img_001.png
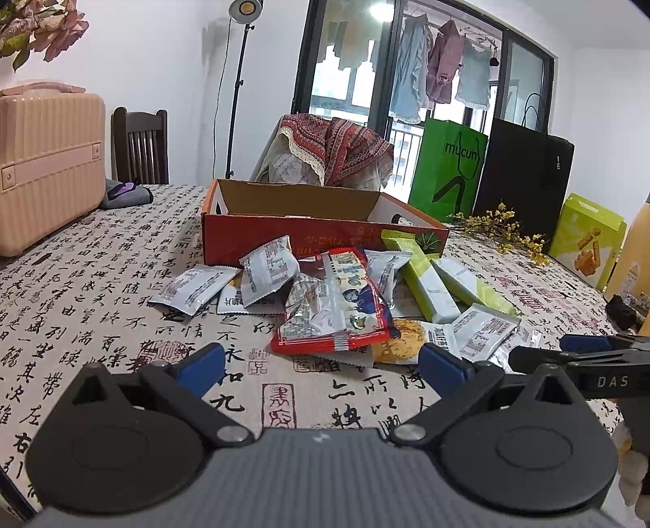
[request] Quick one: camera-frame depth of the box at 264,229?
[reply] 329 millimetres
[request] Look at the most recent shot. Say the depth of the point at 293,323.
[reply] 239 millimetres
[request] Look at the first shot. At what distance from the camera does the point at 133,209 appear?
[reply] 517 millimetres
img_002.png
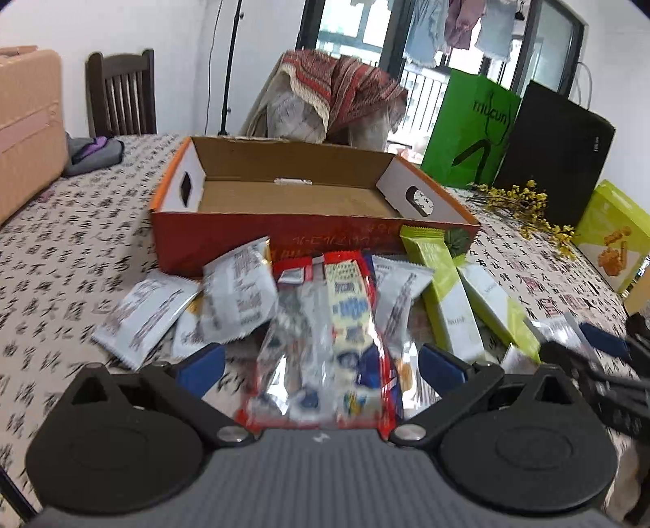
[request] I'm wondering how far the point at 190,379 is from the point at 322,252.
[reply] 186 millimetres
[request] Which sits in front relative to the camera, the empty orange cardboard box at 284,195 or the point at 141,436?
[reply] the point at 141,436
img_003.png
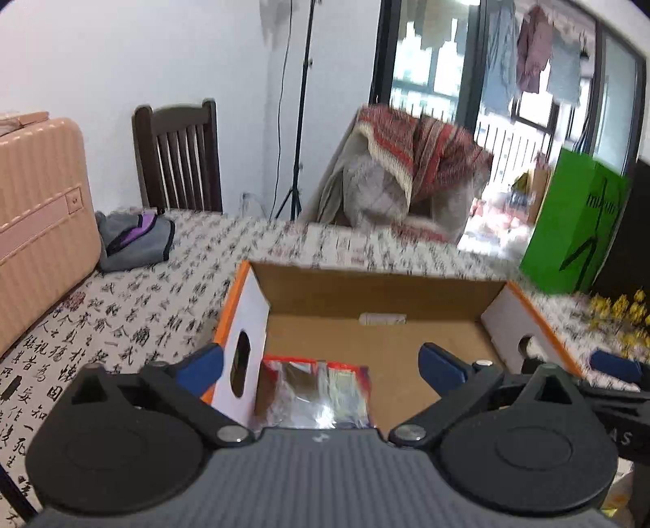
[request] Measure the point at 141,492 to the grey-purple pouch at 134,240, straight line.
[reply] 492 millimetres
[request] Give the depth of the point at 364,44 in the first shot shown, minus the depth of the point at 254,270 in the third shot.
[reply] 2058 millimetres
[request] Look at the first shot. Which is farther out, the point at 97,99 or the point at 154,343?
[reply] the point at 97,99
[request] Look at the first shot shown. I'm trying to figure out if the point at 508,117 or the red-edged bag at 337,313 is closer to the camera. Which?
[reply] the red-edged bag at 337,313
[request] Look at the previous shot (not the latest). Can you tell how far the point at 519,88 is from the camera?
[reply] 1898 millimetres
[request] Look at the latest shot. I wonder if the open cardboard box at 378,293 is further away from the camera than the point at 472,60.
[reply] nope
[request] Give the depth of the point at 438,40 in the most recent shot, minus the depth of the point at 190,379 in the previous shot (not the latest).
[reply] 1840 millimetres
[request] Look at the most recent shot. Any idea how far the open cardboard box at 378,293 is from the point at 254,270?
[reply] 139 millimetres
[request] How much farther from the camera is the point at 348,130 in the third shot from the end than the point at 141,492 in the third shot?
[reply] 1174 millimetres
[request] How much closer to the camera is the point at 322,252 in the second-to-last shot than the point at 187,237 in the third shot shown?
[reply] 220 millimetres
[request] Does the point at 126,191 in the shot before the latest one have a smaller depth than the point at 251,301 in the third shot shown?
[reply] nope
